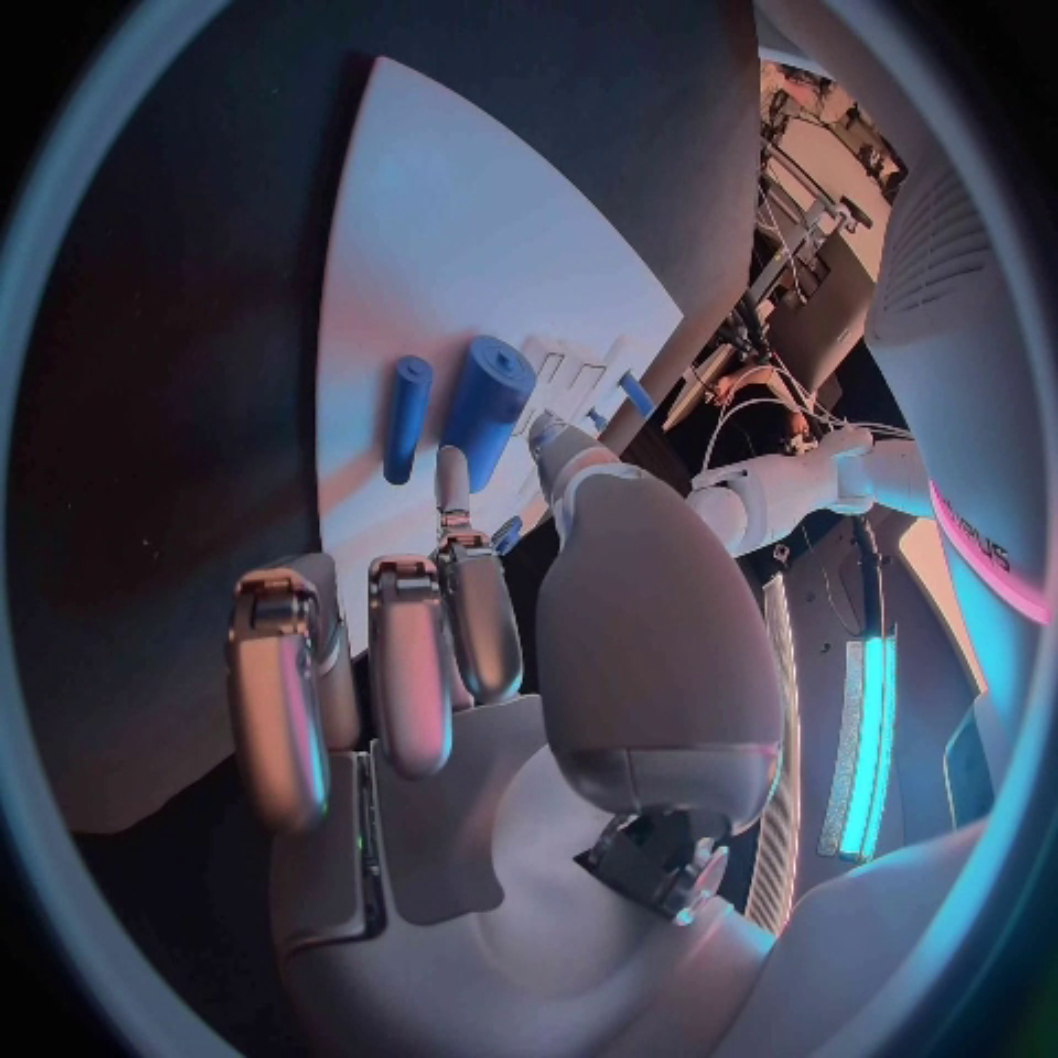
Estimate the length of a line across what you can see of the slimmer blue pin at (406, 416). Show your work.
Physical size ≈ 4.9 cm
Opposite edges: (397, 484), (415, 358)
Apparent size = √((415 − 397)² + (484 − 358)²) = 127 px
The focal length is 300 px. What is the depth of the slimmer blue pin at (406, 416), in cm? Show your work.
Depth = focal length × physical size / apparent size = 300 × 4.9 / 127 = 11.6 cm
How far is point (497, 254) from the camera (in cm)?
9.7
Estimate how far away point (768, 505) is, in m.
0.334
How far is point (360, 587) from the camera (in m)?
0.204
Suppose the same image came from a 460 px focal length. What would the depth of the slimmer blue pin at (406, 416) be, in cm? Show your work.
Depth = focal length × physical size / apparent size = 460 × 4.9 / 127 = 17.7 cm
